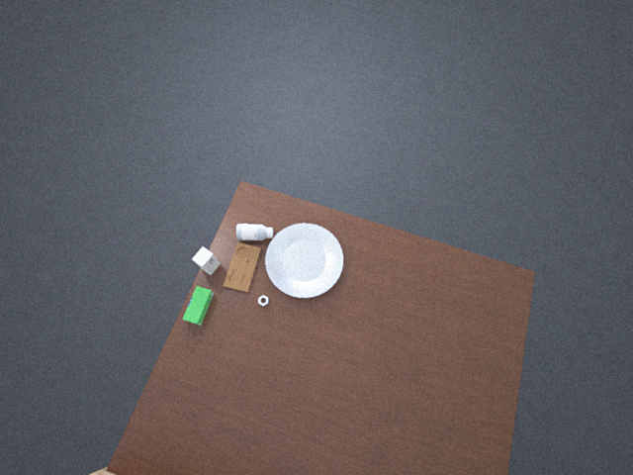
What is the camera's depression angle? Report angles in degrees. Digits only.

69

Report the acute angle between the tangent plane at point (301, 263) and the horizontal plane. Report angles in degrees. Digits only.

0

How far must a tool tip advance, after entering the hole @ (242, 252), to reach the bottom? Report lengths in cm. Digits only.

0.6

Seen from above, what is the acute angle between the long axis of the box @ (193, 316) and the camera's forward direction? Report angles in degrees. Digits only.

16

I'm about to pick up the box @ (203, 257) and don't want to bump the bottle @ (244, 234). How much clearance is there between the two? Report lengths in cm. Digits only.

8.2

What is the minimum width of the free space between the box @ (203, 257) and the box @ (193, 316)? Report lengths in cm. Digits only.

4.5

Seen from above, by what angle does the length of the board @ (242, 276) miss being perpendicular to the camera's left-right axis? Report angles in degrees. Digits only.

12

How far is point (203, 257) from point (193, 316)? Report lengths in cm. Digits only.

15.9

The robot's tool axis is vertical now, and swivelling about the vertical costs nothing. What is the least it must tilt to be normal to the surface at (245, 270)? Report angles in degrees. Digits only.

1

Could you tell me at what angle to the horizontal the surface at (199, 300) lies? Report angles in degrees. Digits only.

1

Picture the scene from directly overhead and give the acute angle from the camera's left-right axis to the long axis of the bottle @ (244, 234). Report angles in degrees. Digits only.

2

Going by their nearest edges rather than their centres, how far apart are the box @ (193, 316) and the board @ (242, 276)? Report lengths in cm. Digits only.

3.1

